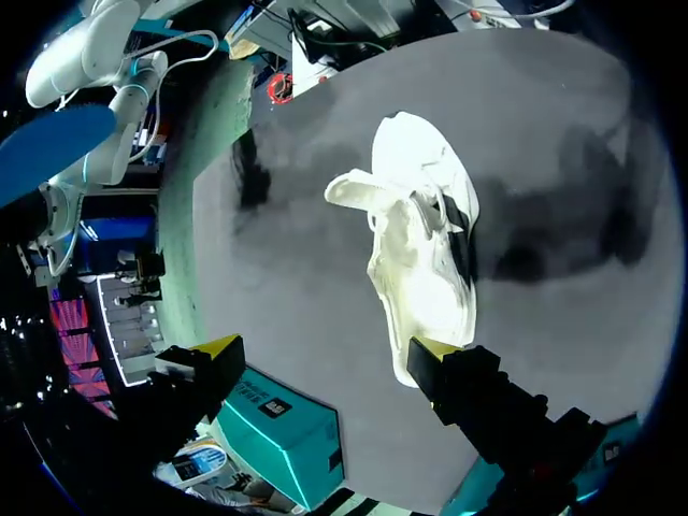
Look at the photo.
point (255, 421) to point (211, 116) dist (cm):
333.8
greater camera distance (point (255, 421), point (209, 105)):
point (209, 105)
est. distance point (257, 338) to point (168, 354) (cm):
49.4
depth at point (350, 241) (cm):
33.0
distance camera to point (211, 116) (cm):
230.0
